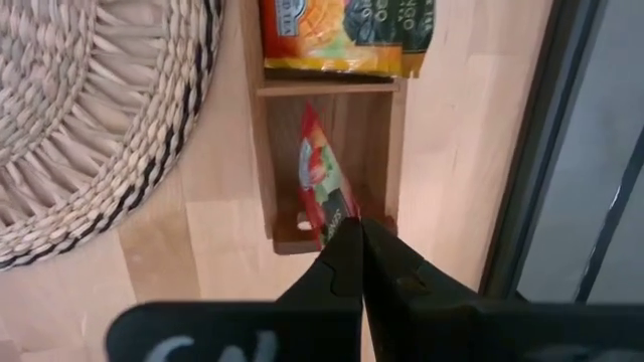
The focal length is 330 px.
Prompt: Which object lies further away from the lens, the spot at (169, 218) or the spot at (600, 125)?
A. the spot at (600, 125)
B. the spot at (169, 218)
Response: A.

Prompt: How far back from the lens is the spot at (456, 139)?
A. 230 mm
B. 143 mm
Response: A.

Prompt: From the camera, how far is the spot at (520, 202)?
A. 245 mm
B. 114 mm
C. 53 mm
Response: A.

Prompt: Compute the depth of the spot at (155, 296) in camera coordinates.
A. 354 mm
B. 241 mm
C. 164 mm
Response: B.

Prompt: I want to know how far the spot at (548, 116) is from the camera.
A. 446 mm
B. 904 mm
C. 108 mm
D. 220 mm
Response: D.

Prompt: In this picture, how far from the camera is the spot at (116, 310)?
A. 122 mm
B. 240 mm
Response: B.

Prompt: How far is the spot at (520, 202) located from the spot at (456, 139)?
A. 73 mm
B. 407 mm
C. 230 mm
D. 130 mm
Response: A.

